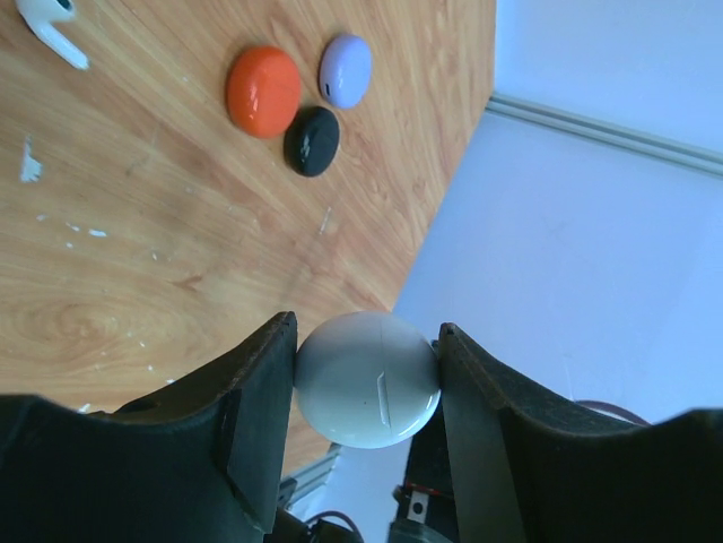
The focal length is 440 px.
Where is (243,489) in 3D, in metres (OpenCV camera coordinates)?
(-0.023, 0.039, 0.079)

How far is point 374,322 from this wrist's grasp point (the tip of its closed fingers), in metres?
0.007

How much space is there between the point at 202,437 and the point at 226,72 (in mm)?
220

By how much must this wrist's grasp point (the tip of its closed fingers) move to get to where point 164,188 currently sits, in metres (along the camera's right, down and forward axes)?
(-0.103, -0.063, 0.075)

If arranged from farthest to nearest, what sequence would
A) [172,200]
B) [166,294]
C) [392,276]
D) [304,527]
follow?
[392,276] > [304,527] > [166,294] > [172,200]

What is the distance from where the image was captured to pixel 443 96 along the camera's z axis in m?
0.564

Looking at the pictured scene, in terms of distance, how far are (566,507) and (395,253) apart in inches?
23.46

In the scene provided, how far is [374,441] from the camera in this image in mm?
144

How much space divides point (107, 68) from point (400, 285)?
0.595 metres

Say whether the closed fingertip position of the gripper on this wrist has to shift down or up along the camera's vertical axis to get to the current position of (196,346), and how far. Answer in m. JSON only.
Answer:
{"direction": "down", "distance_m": 0.030}

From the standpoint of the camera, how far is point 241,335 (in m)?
0.348

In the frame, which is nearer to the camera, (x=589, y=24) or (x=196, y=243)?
(x=196, y=243)

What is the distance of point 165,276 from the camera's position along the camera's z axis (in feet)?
0.815

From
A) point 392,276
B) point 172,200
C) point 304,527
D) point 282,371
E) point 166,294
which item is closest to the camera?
point 282,371

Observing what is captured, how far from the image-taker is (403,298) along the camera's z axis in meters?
0.856

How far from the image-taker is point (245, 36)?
233 mm

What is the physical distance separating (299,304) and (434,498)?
0.738 ft

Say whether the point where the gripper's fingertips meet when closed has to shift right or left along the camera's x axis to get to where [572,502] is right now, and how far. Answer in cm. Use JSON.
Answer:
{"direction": "right", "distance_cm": 2.5}

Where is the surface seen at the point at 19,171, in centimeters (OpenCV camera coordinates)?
(-12.9, -3.8, 16.1)

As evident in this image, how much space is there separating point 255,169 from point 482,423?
0.802 ft

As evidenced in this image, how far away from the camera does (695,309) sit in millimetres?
725

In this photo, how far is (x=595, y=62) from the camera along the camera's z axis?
0.678m

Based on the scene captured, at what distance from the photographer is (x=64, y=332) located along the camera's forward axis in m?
0.204

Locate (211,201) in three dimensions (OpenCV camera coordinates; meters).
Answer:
(-0.092, -0.043, 0.259)

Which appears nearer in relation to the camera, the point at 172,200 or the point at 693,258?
the point at 172,200

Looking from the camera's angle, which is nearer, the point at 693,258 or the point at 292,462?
the point at 292,462

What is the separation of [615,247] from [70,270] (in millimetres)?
818
